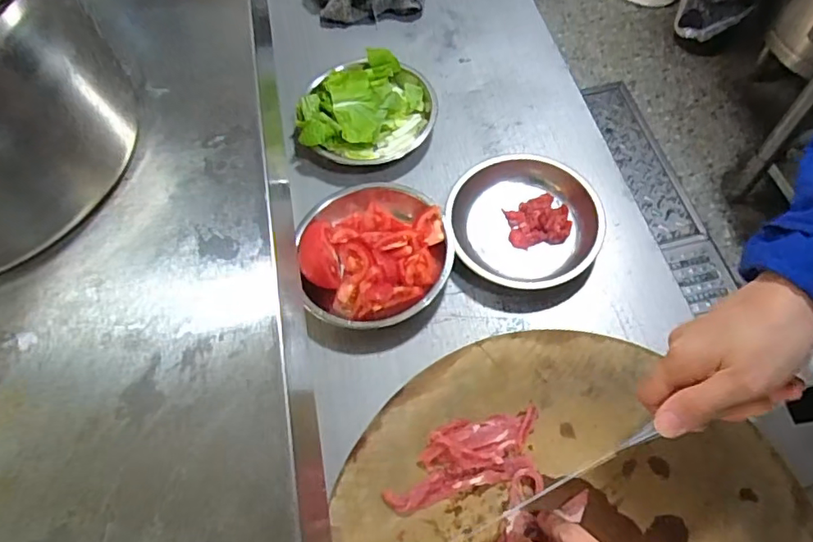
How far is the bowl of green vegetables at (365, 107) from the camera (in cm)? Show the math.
Edge pixels: (296, 107), (435, 107)
True size ≈ 15.4 cm
Apparent size = 435 − 296 = 139 px
Focal length ≈ 550 px
Depth = focal length × true size / apparent size = 550 × 15.4 / 139 = 60.9 cm
